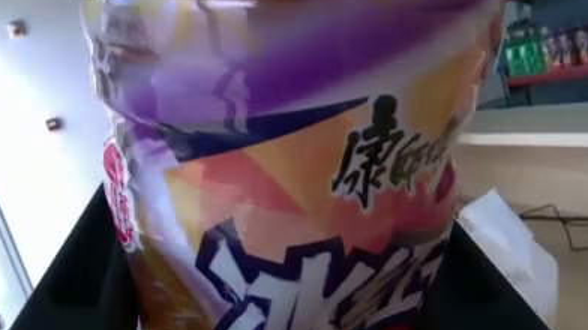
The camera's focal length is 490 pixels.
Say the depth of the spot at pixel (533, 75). It's roughly 2226 millimeters from the lens.
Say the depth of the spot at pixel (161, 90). It's roughly 60 millimeters from the lens.
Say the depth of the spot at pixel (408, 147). It's roughly 67 millimeters from the lens.
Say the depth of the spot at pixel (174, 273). It's roughly 72 millimeters from the lens.
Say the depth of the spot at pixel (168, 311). It's roughly 77 millimeters from the lens.
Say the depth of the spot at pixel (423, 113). It's roughly 66 millimeters from the lens.
